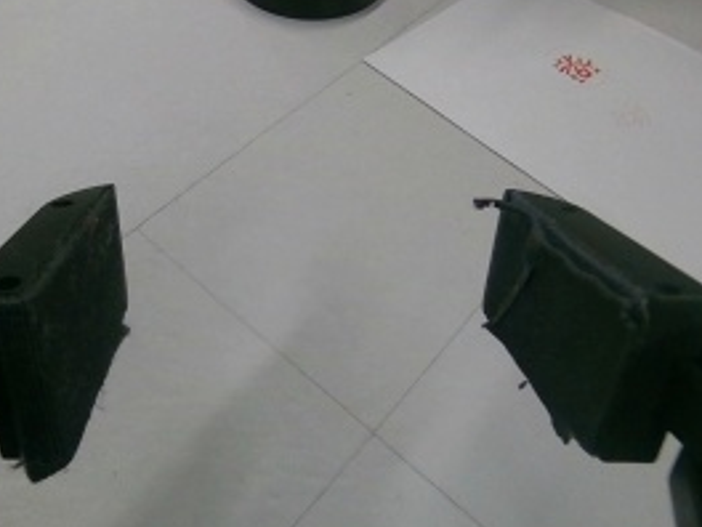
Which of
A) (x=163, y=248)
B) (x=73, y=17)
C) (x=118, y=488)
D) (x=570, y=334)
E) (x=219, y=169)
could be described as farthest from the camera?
(x=73, y=17)

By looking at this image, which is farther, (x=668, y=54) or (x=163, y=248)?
(x=668, y=54)

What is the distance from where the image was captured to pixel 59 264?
0.08 metres

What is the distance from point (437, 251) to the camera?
0.18 metres

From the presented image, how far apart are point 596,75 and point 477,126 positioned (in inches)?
2.34

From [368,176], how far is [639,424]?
0.12 m

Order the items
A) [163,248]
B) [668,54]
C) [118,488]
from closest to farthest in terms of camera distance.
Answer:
1. [118,488]
2. [163,248]
3. [668,54]

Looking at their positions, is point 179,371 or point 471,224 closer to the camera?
point 179,371

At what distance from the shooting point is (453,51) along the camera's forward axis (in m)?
0.24

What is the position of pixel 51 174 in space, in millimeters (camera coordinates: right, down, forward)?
(-98, -29, 178)

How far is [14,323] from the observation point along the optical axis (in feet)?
0.22

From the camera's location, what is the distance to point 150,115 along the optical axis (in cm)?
19.8

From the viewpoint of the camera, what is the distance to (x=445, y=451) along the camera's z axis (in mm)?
148

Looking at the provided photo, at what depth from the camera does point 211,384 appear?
148mm

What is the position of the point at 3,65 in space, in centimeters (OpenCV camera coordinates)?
(-13.1, -7.5, 20.3)

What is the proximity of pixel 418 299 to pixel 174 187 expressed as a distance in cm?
8.5

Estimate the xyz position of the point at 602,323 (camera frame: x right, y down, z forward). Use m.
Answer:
(0.035, 0.008, 0.086)

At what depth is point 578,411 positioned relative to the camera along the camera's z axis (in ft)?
0.30

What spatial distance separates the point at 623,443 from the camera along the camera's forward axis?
0.290 ft

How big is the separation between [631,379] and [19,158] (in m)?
0.18

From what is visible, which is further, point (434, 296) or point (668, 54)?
point (668, 54)

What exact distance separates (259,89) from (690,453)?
0.18 m

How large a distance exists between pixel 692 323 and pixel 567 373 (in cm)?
1.9
